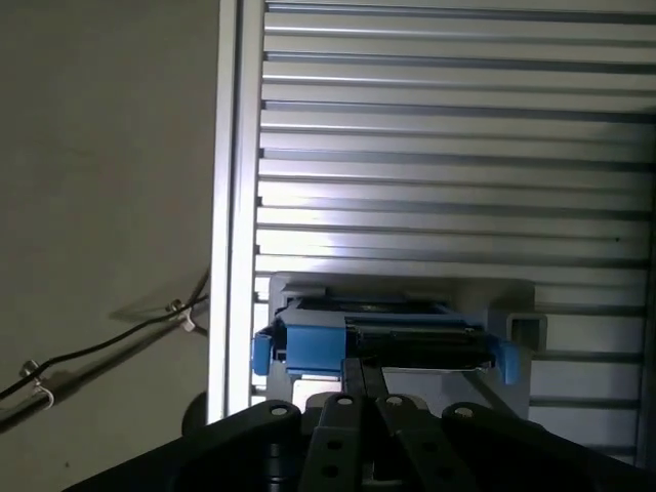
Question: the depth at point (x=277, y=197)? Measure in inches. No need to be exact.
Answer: Maybe 13in.

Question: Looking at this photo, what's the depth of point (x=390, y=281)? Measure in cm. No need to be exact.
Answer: I'd estimate 33cm.

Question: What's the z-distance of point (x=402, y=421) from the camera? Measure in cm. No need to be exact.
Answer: It's 10cm away.

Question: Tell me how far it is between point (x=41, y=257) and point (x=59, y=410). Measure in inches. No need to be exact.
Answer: Roughly 17in in a straight line.

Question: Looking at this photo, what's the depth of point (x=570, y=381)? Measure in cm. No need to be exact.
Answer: 33cm, roughly.

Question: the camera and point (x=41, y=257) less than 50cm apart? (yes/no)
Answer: no

